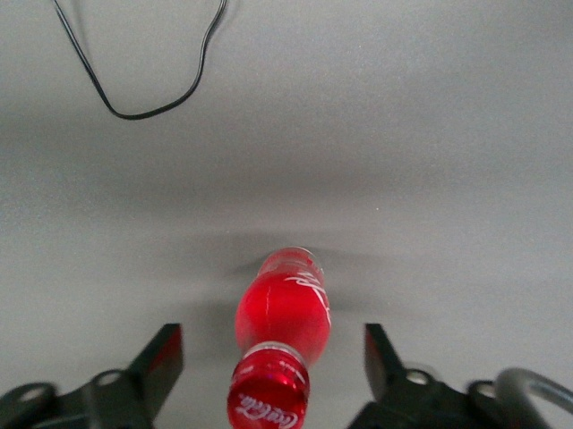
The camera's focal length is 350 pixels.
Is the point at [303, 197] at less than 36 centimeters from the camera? Yes.
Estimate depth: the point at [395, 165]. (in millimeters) 263 millimeters.
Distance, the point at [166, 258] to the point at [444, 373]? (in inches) 9.4 inches.
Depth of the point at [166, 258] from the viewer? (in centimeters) 27.2 centimeters.
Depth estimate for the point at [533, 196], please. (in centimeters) 26.2 centimeters.
